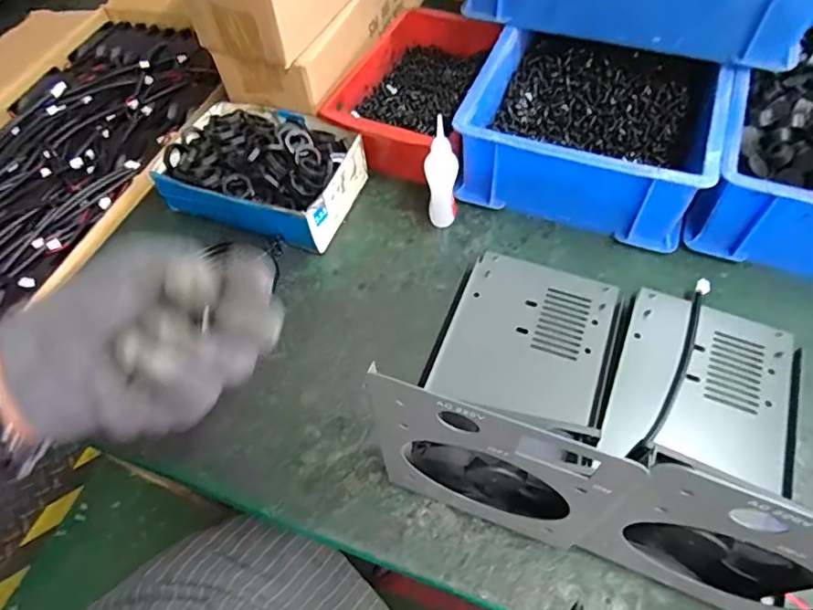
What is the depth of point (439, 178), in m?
0.433
